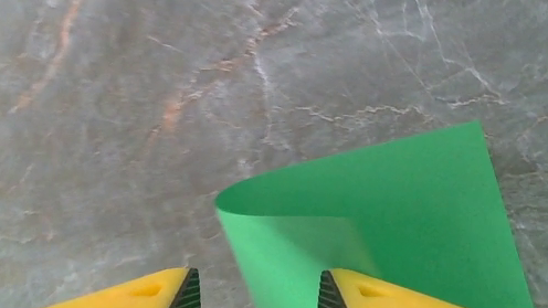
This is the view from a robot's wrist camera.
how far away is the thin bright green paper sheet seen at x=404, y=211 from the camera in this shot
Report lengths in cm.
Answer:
Roughly 14.6 cm.
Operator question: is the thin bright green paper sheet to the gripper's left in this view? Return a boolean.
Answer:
false
